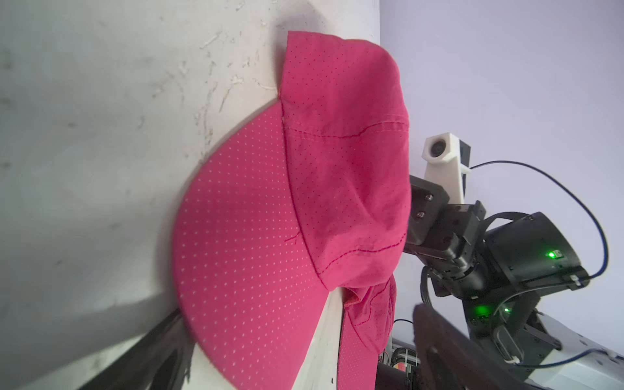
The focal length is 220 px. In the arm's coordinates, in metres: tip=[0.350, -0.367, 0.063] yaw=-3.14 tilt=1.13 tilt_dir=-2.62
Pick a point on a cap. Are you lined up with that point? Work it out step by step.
Cap: pixel (291, 220)
Going straight down, the gripper lands at: (252, 298)
Gap right in the image ≈ 0.034 m
Gap up in the image ≈ 0.034 m
Image right, in the arm's axes = (cos(yaw), sin(yaw)) = (cos(-3.14), sin(-3.14)) = (-1.000, -0.002)
Image up, in the arm's axes = (-sin(yaw), cos(yaw)) = (0.002, -1.000)
Move = gap right × image right + gap up × image up = 0.034 × (-1.000, -0.002) + 0.034 × (0.002, -1.000) = (-0.034, -0.034) m
New position = tip + move = (0.350, -0.367) + (-0.034, -0.034) = (0.316, -0.401) m
Distance to move = √((-0.034)² + (-0.034)²) = 0.048 m
Lined up (within 0.02 m)? 0.048 ≥ 0.02, so no
